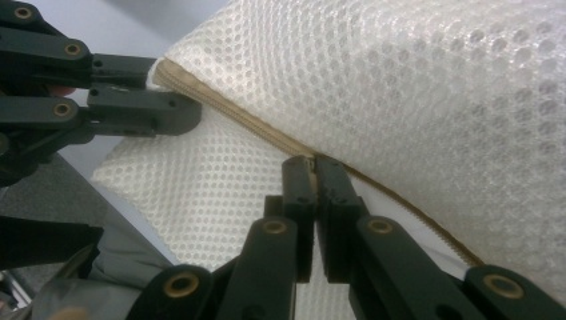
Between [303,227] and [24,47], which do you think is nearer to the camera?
[303,227]

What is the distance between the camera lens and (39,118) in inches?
4.21

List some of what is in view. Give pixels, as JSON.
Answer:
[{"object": "zipper", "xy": [234, 120]}]

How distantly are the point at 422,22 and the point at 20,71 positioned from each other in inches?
5.94

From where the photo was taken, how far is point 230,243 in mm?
129

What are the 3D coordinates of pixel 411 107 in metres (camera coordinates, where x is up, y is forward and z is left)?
(0.017, 0.096, -0.043)

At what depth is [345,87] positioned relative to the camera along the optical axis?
0.103 m

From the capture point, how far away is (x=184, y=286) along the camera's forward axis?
0.176 feet

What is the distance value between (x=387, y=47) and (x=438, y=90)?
2.1 cm

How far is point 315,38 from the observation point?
10.1 centimetres

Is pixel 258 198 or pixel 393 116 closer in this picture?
pixel 393 116

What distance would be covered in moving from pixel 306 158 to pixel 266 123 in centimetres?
2.9

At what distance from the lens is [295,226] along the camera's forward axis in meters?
0.068

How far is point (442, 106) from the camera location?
0.091 meters

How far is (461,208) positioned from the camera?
0.343ft

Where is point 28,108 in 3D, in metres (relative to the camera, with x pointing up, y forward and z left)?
(0.019, 0.107, 0.095)

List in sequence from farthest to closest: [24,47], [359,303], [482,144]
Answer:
[24,47]
[482,144]
[359,303]
